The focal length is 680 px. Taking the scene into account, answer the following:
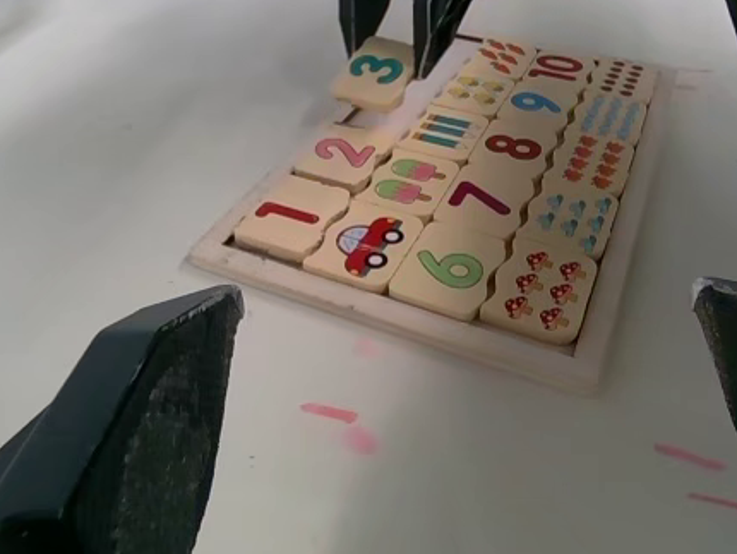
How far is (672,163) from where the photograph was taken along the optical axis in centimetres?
25.5

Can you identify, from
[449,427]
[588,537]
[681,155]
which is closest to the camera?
[588,537]

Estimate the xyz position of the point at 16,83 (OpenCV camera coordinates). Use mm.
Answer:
(-156, -86, 301)

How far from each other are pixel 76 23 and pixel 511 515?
326 mm

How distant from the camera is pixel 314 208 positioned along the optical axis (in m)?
0.23

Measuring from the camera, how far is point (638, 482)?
158mm

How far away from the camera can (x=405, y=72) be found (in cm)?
26.5

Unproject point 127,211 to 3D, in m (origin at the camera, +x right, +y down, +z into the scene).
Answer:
(-0.082, -0.022, 0.235)

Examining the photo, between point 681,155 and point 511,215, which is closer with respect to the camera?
point 511,215

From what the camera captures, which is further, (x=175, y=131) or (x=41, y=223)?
(x=175, y=131)

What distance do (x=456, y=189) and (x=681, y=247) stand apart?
7.8cm

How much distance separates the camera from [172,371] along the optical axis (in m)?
0.08

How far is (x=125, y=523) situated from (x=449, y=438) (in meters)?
0.11

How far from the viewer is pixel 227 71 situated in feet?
1.02

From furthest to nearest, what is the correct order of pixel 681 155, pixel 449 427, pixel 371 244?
pixel 681 155 > pixel 371 244 > pixel 449 427

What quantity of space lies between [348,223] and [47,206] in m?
0.11

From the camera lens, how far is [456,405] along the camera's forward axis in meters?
0.17

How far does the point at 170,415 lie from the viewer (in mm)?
76

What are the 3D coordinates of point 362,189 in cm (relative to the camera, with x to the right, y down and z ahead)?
(-0.2, -3.1, 24.0)

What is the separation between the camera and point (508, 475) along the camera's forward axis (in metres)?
0.16

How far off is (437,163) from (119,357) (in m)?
0.19

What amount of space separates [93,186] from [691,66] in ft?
0.91

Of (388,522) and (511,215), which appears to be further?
(511,215)
